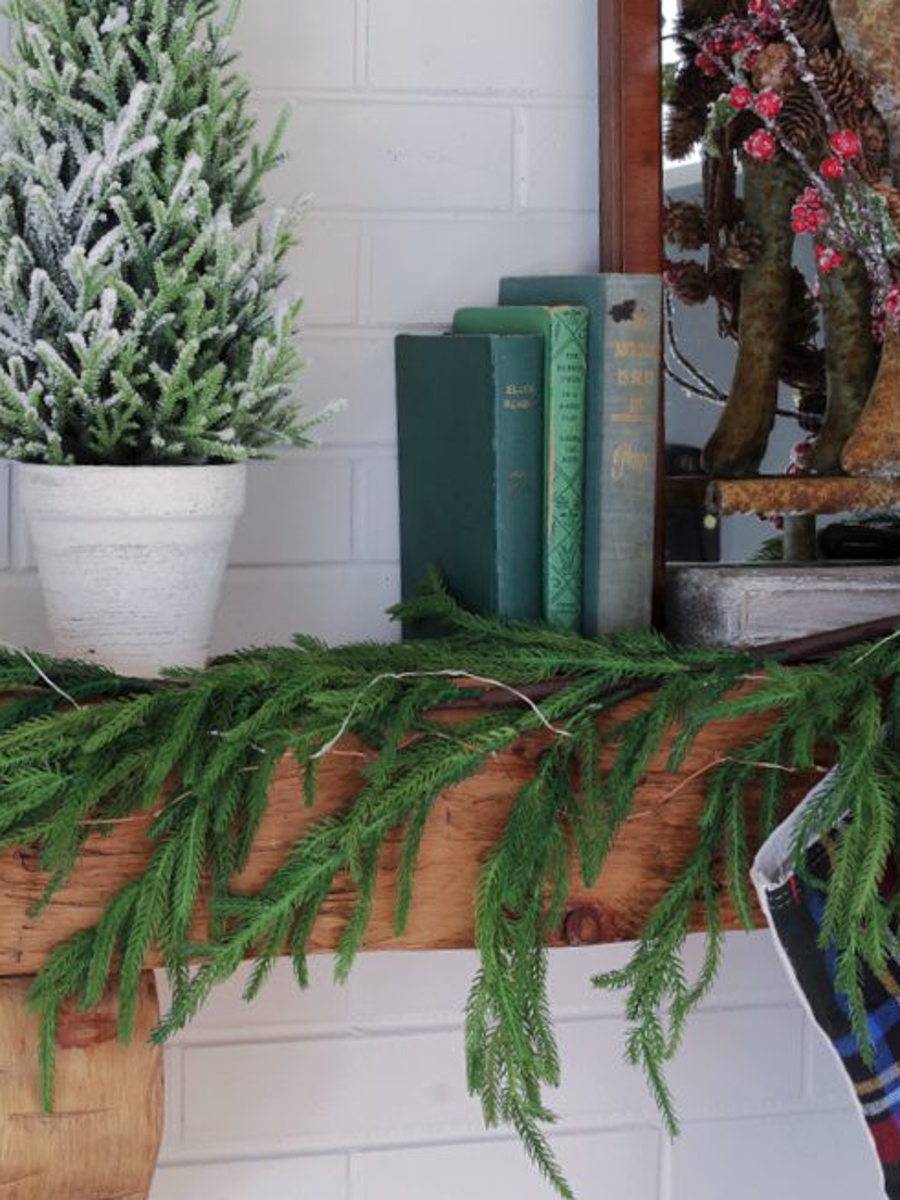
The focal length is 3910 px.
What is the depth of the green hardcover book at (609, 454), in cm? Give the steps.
Edges: (587, 272), (587, 633)
Actual size: about 20.6 cm
Size in the image = 633 - 272 = 361 px
Distance from the camera = focal length * actual size / size in the image = 3910 * 20.6 / 361 = 223.1 cm
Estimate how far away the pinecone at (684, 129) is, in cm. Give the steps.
Edges: (672, 102), (672, 161)
Actual size: about 3.5 cm
Size in the image = 161 - 102 = 59 px
Distance from the camera = focal length * actual size / size in the image = 3910 * 3.5 / 59 = 231.9 cm
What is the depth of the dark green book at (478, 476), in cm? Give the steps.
Edges: (467, 334), (475, 613)
Actual size: about 16.0 cm
Size in the image = sqrt((475 - 467)^2 + (613 - 334)^2) = 279 px
Distance from the camera = focal length * actual size / size in the image = 3910 * 16.0 / 279 = 224.2 cm
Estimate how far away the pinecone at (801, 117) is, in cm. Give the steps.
Edges: (790, 88), (815, 151)
Actual size: about 4.0 cm
Size in the image = sqrt((815 - 790)^2 + (151 - 88)^2) = 68 px
Distance from the camera = focal length * actual size / size in the image = 3910 * 4.0 / 68 = 230.0 cm
